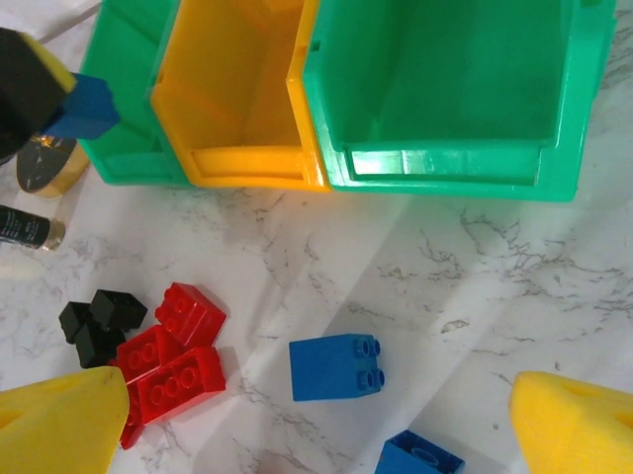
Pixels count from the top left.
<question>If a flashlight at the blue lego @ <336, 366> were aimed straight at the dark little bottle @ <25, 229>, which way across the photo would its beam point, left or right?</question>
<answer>left</answer>
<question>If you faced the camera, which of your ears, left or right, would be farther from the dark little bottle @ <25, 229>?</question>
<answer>left</answer>
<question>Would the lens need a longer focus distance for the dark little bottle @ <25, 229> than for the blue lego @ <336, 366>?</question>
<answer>yes</answer>
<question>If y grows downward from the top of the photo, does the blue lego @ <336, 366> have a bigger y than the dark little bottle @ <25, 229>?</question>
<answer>yes</answer>
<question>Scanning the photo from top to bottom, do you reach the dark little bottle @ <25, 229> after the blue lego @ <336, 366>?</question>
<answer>no</answer>
